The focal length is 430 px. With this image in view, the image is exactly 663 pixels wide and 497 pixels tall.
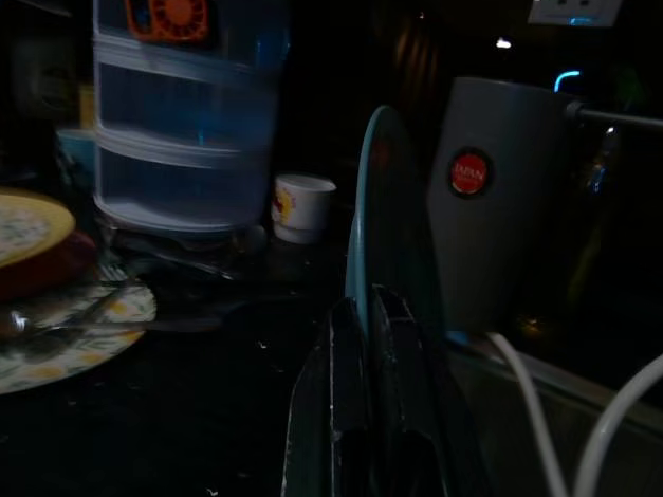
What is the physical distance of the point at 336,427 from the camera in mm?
68

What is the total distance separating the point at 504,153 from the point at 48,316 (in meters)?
0.40

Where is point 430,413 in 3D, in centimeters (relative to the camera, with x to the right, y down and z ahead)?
(1.6, 2.7, 7.1)

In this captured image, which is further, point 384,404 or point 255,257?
point 255,257

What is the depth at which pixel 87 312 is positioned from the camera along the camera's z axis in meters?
0.34

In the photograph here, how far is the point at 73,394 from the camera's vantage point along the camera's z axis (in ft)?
0.90

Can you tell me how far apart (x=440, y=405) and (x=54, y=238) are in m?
0.39

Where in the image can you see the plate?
[373,204]

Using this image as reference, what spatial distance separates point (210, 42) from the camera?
42.5 cm

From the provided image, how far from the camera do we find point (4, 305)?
1.039 ft

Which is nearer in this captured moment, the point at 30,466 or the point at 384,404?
the point at 384,404

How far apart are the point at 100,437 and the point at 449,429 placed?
0.25 metres

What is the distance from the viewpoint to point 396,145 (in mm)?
189

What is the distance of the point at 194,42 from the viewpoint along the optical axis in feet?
1.37

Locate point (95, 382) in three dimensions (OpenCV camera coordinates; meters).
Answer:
(-0.159, 0.090, 0.288)

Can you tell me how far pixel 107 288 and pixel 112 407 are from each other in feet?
0.45

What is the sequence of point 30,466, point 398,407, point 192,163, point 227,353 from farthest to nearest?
point 192,163
point 227,353
point 30,466
point 398,407

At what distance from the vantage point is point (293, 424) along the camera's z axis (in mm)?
76
